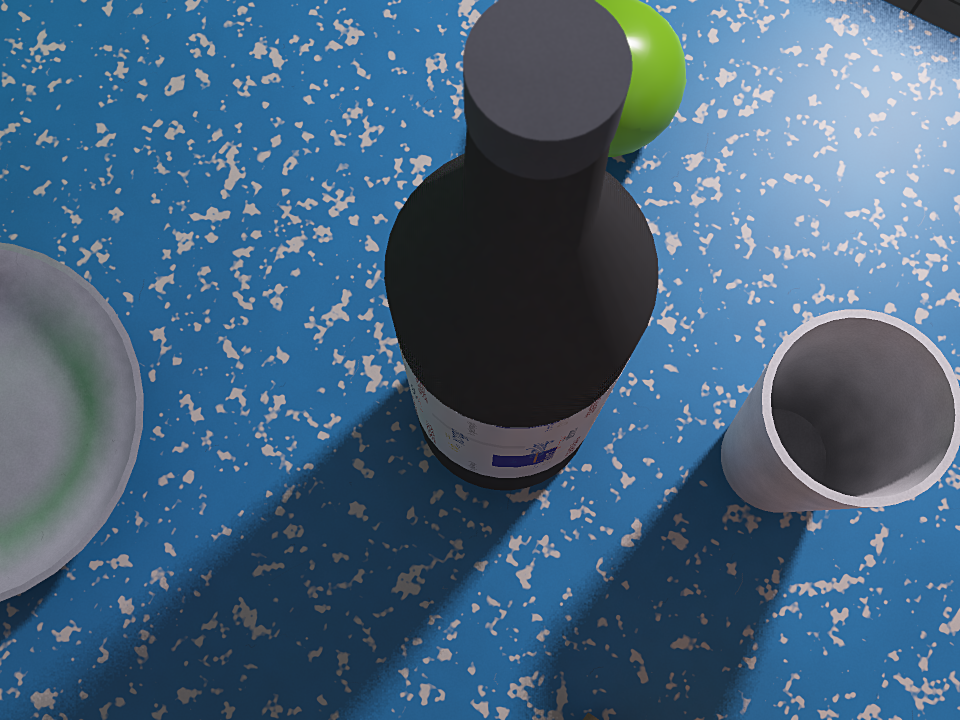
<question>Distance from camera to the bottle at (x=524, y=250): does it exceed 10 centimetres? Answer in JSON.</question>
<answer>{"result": true}</answer>
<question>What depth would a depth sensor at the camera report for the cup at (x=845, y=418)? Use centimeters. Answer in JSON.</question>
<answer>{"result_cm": 45.6}</answer>
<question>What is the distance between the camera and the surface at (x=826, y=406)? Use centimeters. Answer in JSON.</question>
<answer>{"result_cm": 46.3}</answer>
